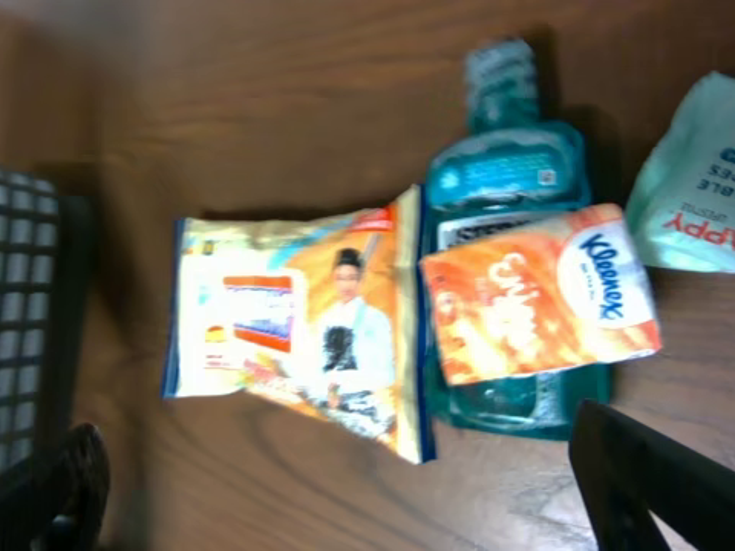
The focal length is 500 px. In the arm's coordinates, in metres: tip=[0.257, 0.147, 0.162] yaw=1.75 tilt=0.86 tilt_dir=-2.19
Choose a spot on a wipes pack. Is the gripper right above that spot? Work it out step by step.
Wipes pack: pixel (723, 198)
Where the gripper would land: (536, 400)
Offset right in the picture ≈ 0.065 m
Offset up in the picture ≈ 0.071 m
Picture right, in the arm's axes = (cos(yaw), sin(yaw)) = (cos(1.75), sin(1.75)) = (-0.178, 0.984)
Picture up, in the arm's axes = (-sin(yaw), cos(yaw)) = (-0.984, -0.178)
Move = offset right · picture right + offset up · picture up = 0.065 · (-0.178, 0.984) + 0.071 · (-0.984, -0.178) = (-0.081, 0.051) m
Goal = tip + move = (0.257, 0.147) + (-0.081, 0.051) = (0.176, 0.198) m
Length of the move = √((-0.081)² + 0.051²) = 0.096 m
Lined up (within 0.02 m)? 0.096 ≥ 0.02, so no
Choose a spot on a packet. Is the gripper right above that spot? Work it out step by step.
Packet: pixel (294, 331)
Where the gripper would land: (536, 400)
Offset right in the picture ≈ -0.116 m
Offset up in the picture ≈ 0.029 m
Picture right, in the arm's axes = (cos(yaw), sin(yaw)) = (cos(1.75), sin(1.75)) = (-0.178, 0.984)
Picture up, in the arm's axes = (-sin(yaw), cos(yaw)) = (-0.984, -0.178)
Move = offset right · picture right + offset up · picture up = -0.116 · (-0.178, 0.984) + 0.029 · (-0.984, -0.178) = (-0.008, -0.119) m
Goal = tip + move = (0.257, 0.147) + (-0.008, -0.119) = (0.249, 0.028) m
Length of the move = √((-0.008)² + (-0.119)²) = 0.119 m
Lined up (within 0.02 m)? 0.119 ≥ 0.02, so no
